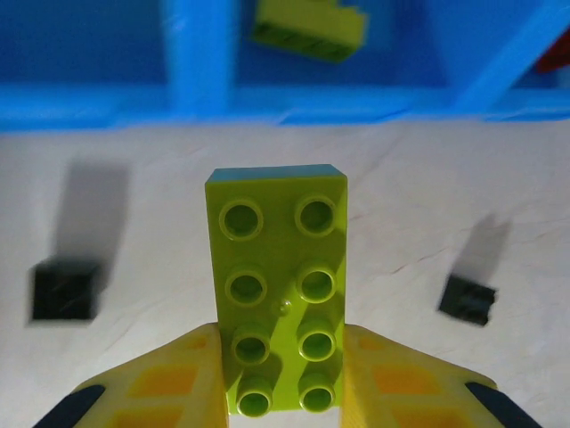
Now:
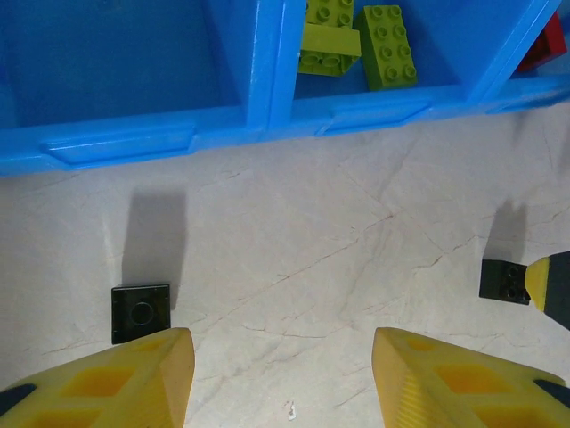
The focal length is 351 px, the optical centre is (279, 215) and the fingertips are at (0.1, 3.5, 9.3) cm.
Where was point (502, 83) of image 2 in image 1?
[502, 91]
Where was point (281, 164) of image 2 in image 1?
[241, 146]
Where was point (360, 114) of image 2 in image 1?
[327, 108]
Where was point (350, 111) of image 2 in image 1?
[311, 105]
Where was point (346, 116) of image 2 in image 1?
[308, 109]
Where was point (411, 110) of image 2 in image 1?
[390, 109]
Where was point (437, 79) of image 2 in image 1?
[423, 78]
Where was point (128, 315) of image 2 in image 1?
[51, 295]
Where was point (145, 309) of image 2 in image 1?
[69, 290]
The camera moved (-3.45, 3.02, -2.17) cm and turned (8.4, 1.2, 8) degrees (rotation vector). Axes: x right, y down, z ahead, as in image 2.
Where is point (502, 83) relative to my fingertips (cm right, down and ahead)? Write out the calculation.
Match in image 1: (502, 91)
Lens distortion: small
Without the rotation = (502, 91) rotated by (-8.4, -1.2, -8) degrees = (467, 120)
Shift in y = 120 - 83 = 37 px
Pixels from centre = 120 - 215 = -95 px
Depth = (focal length × move down - pixels from centre × move ahead) / shift = (351 × 3.02 - (-95) × (-2.17)) / 37 = (1060.02 - 206.15) / 37 = 853.87 / 37 = 23.1 cm
Right of the camera ≈ 14.9 cm
Down from the camera ≈ -8.8 cm
Offset = (right, down, depth) - fingertips = (14.9, -8.8, 23.1) - (0.1, 3.5, 9.3) = (14.8, -12.3, 13.8) cm
Would closing now pinch that exact spot? no
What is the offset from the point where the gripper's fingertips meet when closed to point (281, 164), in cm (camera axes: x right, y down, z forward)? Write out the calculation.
Match in image 1: (241, 146)
Lens distortion: small
Without the rotation = (241, 146) rotated by (-8.4, -1.2, -8) degrees = (229, 204)
Shift in x = 229 - 281 = -52 px
Pixels from centre = 229 - 279 = -50 px
Depth = (focal length × move right - pixels from centre × move ahead) / shift = (351 × (-3.45) - (-50) × (-2.17)) / (-52) = (-1210.95 - 108.5) / (-52) = -1319.45 / (-52) = 25.4 cm
Right of the camera = (x - centre x) × depth / focal length = (281 - 279) × 25.4 / 351 = 0.1 cm
Down from the camera = (y - centre y) × depth / focal length = (164 - 215) × 25.4 / 351 = -3.7 cm
Offset = (right, down, depth) - fingertips = (0.1, -3.7, 25.4) - (0.1, 3.5, 9.3) = (0.0, -7.2, 16.1) cm
Would closing now pinch that exact spot? no
